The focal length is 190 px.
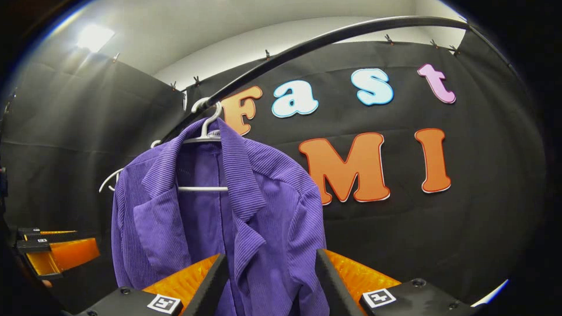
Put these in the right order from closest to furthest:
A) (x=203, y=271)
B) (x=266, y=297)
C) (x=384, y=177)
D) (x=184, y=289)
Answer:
1. (x=184, y=289)
2. (x=203, y=271)
3. (x=266, y=297)
4. (x=384, y=177)

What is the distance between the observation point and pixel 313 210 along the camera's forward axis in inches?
11.42

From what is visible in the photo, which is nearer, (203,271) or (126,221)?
(203,271)

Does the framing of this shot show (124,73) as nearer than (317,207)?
No

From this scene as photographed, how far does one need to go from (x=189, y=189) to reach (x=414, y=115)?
3.134 ft

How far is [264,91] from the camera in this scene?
1.07 meters

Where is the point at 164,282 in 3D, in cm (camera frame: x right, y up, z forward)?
(-7.2, -8.7, 7.5)

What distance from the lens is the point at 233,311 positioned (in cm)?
25.1

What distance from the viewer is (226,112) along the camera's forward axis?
3.682 ft

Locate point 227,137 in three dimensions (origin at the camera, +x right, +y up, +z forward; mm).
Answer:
(-89, 40, 307)

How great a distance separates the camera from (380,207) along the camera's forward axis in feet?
2.23

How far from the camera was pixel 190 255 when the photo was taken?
0.915 ft

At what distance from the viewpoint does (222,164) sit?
33.3 cm

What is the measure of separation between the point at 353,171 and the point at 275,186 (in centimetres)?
55.7

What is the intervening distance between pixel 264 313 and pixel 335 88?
1052mm

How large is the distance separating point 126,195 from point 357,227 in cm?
79.9

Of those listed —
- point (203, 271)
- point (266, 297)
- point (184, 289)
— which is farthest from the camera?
point (266, 297)

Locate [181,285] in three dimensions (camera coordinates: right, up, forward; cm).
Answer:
(-5.9, -8.7, 7.6)

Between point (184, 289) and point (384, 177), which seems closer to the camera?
point (184, 289)

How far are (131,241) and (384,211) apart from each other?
2.761ft

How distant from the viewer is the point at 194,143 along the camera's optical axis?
332mm

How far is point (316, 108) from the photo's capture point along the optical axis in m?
0.92

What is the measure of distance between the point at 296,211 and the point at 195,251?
0.706ft
